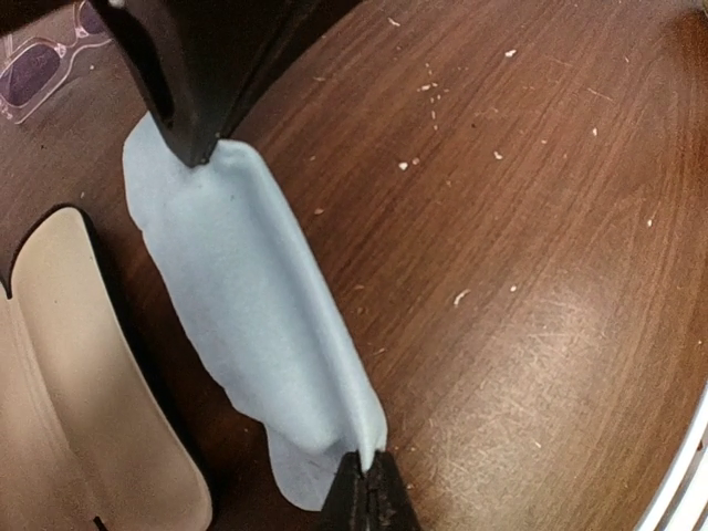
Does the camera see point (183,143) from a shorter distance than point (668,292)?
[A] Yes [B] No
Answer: A
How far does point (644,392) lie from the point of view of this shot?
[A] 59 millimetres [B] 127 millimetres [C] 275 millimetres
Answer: B
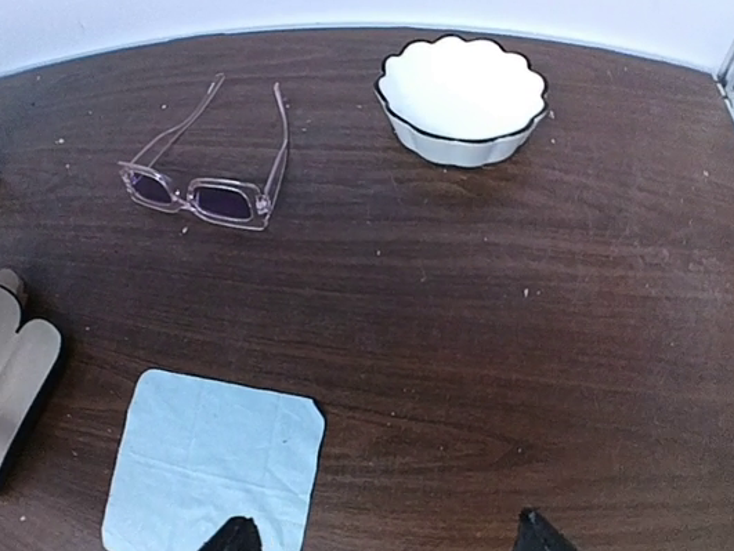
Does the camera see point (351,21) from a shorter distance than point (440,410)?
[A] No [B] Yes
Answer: A
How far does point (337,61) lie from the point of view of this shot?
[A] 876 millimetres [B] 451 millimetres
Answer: B
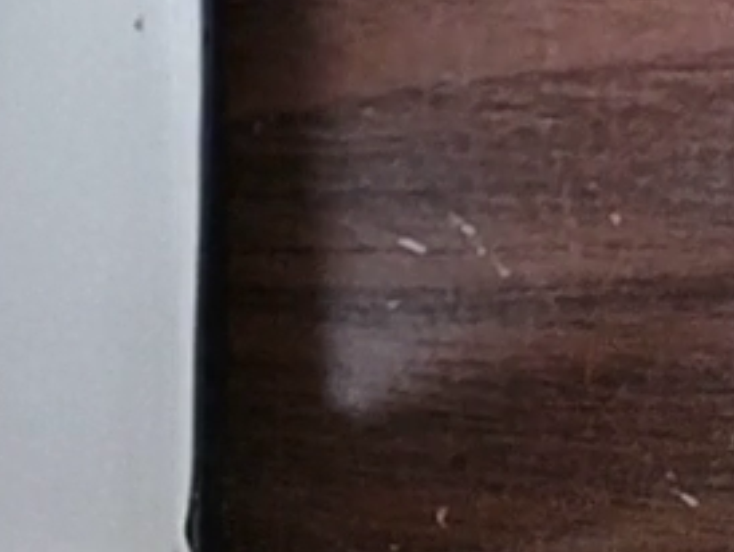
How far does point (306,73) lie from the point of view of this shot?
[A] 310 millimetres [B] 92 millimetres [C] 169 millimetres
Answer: B
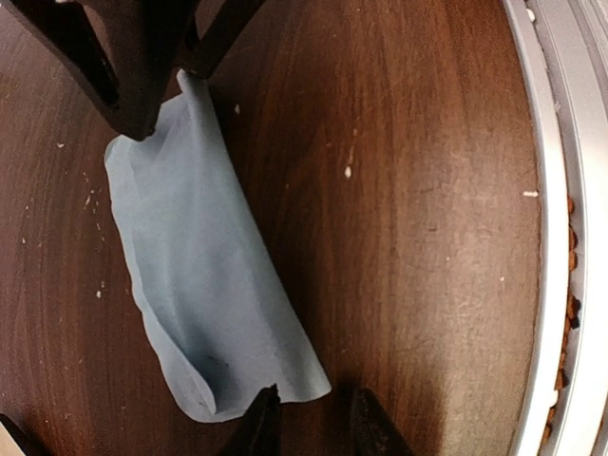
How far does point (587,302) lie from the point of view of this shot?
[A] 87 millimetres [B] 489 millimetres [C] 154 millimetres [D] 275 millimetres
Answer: A
